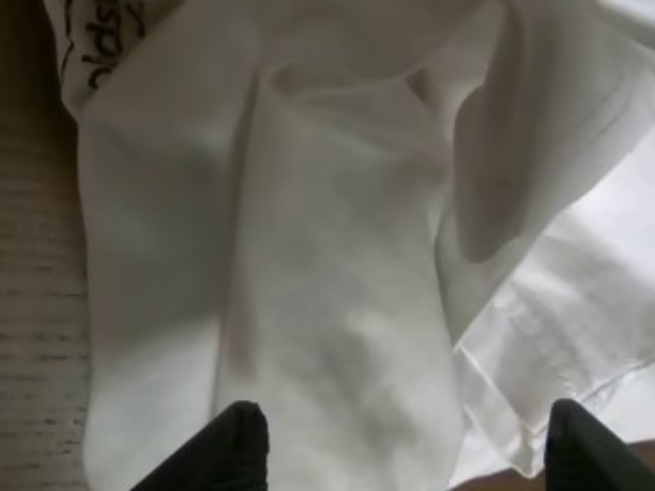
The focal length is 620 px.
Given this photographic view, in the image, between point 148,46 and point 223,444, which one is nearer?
point 223,444

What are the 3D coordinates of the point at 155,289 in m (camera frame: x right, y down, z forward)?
(-0.037, 0.009, 0.139)

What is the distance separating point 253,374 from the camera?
0.477 ft

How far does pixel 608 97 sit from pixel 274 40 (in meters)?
0.075

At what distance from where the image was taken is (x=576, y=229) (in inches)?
6.33

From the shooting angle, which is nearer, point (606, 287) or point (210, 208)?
point (210, 208)

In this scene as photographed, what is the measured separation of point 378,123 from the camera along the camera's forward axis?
0.135 m

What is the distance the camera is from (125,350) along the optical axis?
0.142 metres

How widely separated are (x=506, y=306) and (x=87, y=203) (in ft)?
0.353

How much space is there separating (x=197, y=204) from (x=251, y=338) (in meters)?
0.033

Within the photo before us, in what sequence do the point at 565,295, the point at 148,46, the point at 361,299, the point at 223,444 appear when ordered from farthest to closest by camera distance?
the point at 565,295, the point at 361,299, the point at 148,46, the point at 223,444

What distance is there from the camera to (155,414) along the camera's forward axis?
0.149m

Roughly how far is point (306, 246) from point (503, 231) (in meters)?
0.046

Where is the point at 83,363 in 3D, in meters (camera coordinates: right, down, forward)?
(-0.053, 0.026, 0.143)

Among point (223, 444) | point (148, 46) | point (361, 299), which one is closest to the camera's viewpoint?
point (223, 444)

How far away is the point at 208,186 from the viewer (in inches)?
5.28

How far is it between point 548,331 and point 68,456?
126 mm

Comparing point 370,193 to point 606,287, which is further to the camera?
point 606,287

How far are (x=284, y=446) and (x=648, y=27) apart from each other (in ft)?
0.469

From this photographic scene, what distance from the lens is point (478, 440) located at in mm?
173

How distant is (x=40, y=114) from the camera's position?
0.407ft

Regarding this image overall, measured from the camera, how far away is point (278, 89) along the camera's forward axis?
0.425 ft

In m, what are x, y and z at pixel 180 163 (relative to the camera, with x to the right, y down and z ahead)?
(-0.030, -0.017, 0.131)
